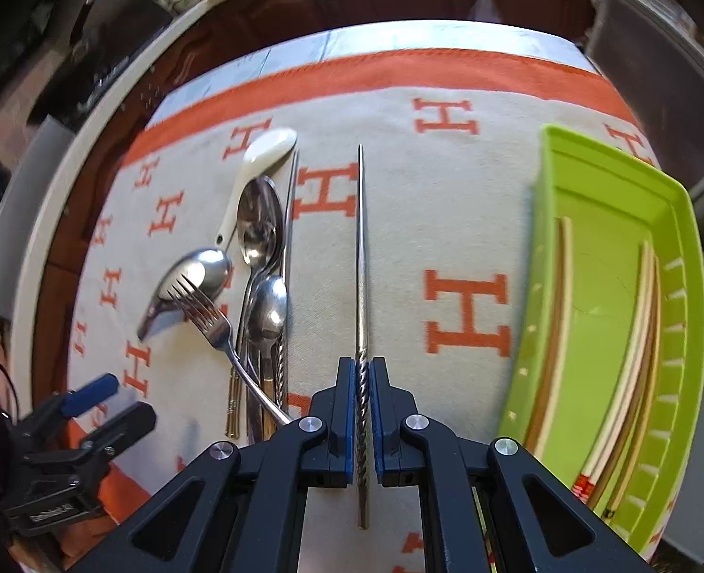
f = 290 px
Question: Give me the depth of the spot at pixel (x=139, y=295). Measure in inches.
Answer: 8.6

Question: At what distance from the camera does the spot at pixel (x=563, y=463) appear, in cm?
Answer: 10.1

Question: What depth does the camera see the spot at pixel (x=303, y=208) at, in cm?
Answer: 18.7

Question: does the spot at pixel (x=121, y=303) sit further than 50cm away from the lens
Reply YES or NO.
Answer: NO

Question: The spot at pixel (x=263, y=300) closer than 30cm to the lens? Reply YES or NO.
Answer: YES

